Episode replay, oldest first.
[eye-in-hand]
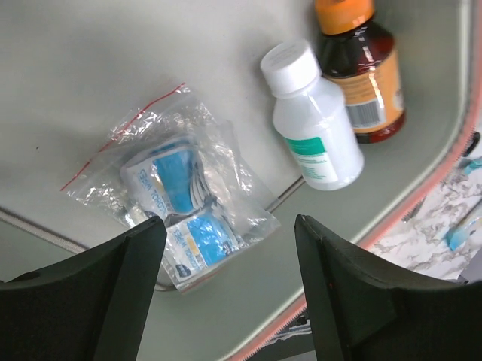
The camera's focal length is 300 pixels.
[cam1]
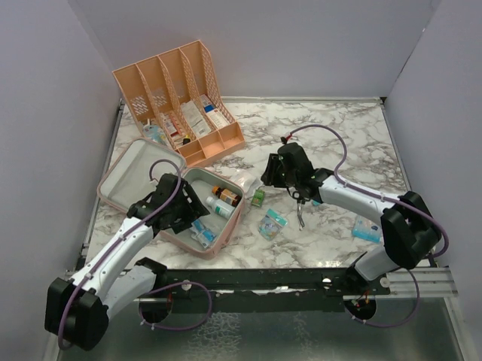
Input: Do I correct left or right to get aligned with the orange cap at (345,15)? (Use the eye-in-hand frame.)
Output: right
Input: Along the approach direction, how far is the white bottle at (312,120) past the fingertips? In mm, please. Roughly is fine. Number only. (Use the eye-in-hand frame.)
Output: 55
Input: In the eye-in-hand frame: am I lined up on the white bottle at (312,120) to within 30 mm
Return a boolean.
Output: False
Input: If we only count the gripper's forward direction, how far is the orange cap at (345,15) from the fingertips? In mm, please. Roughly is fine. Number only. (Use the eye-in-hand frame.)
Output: 88
